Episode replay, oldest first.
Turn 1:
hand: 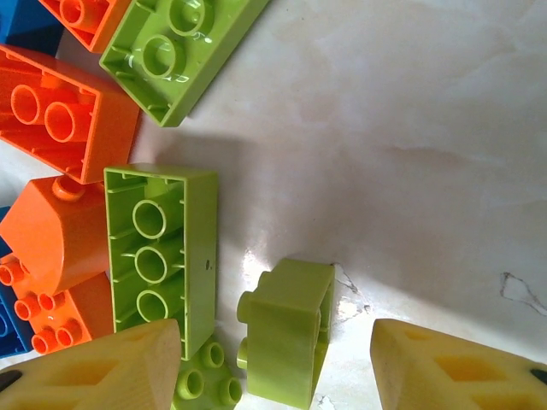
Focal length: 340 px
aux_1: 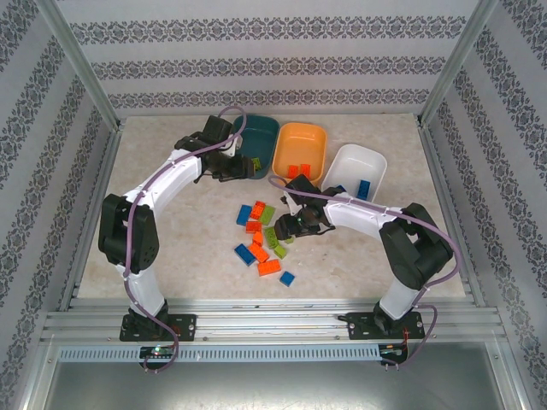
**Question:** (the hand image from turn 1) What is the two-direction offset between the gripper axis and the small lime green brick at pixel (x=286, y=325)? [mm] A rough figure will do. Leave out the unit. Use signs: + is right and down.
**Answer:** (3, -6)

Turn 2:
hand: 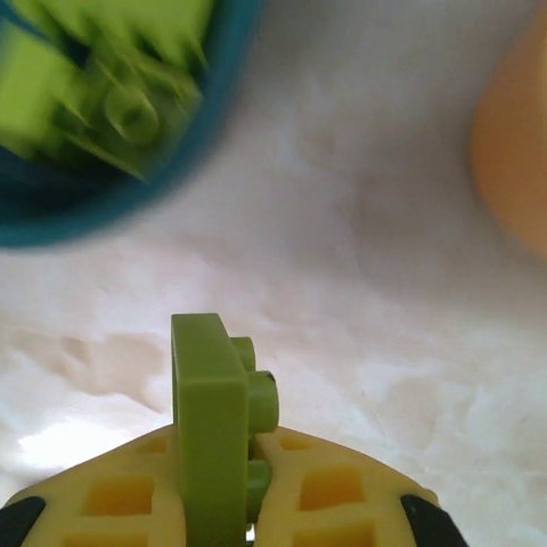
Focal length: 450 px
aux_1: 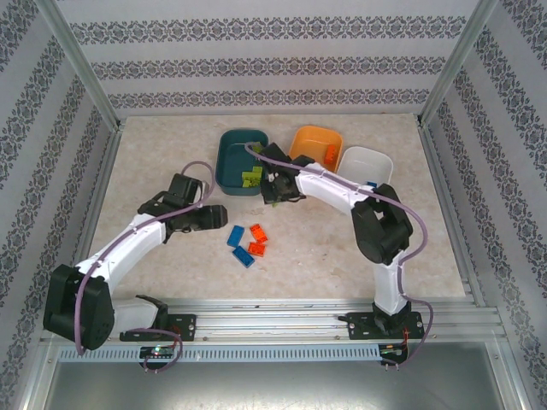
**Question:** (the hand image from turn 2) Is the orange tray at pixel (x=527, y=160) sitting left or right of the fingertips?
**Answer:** right

